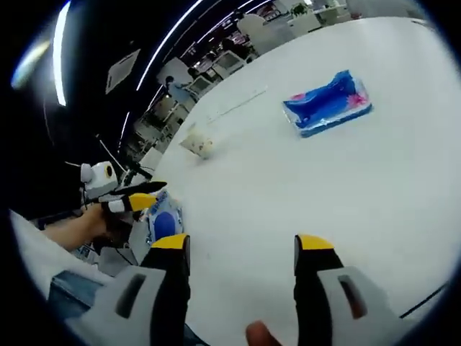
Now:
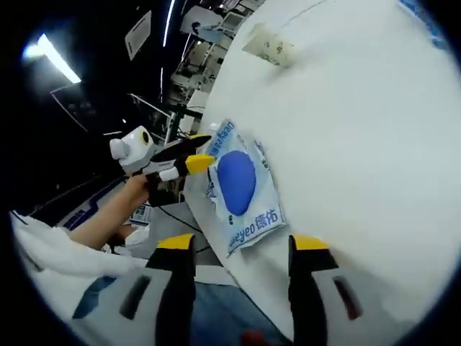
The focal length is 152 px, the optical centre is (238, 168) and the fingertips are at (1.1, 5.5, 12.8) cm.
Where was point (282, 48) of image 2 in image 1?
[202, 147]
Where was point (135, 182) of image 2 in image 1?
[93, 210]
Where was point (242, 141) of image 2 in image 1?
[170, 206]
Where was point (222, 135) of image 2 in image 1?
[159, 200]
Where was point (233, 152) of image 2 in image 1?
[164, 213]
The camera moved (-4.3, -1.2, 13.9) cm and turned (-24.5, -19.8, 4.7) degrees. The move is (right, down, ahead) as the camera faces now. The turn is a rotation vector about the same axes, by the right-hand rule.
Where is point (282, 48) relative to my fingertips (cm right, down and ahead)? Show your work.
Same point in image 1: (202, 147)
Lens distortion: too large to triangulate
Depth by eye ≈ 17.1 cm
Right of the camera ≈ 6.5 cm
Down from the camera ≈ -18.3 cm
Offset = (right, down, depth) - fingertips = (6.5, -18.3, 17.1) - (1.1, 5.5, 12.8) = (5.4, -23.8, 4.3) cm
Between the fingers? no
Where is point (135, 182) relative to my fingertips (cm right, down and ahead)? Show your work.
Same point in image 1: (93, 210)
Lens distortion: too large to triangulate
Depth by eye ≈ 24.9 cm
Right of the camera ≈ -20.4 cm
Down from the camera ≈ 2.8 cm
Offset = (right, down, depth) - fingertips = (-20.4, 2.8, 24.9) - (1.1, 5.5, 12.8) = (-21.5, -2.7, 12.1) cm
Between the fingers? no
